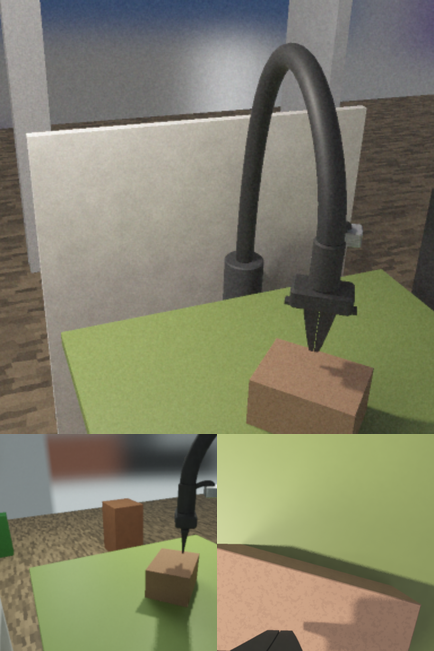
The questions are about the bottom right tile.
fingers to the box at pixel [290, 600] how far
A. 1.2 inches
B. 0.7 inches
A.
